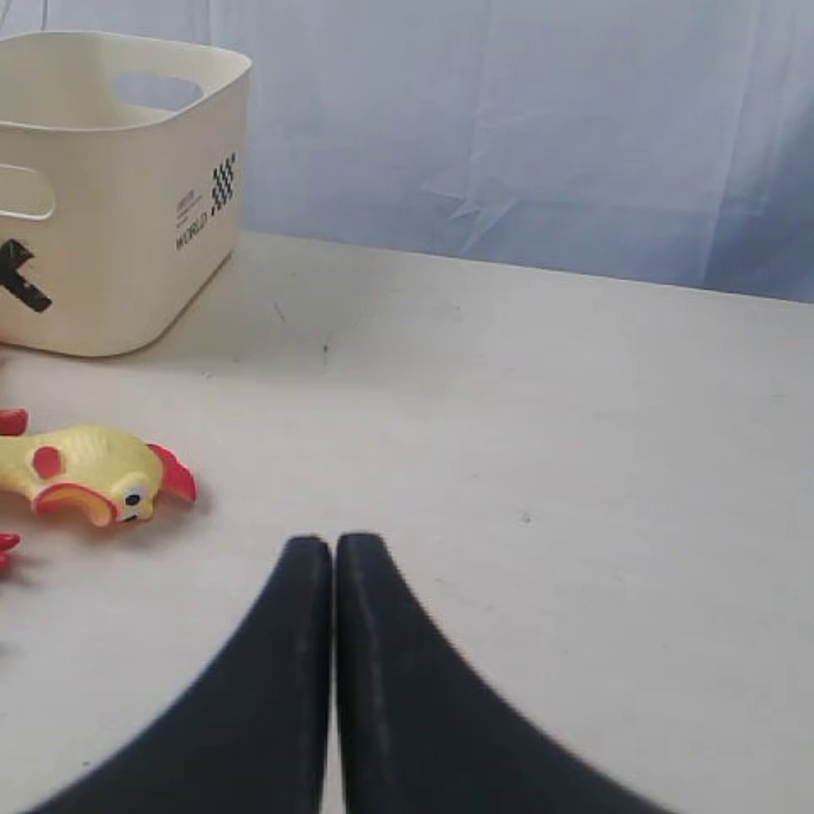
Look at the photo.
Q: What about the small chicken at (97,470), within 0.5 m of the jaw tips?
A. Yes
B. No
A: A
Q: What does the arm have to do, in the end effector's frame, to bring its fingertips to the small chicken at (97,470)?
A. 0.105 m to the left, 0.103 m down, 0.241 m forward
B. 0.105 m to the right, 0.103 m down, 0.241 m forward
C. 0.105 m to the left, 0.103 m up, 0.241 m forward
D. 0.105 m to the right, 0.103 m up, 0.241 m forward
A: A
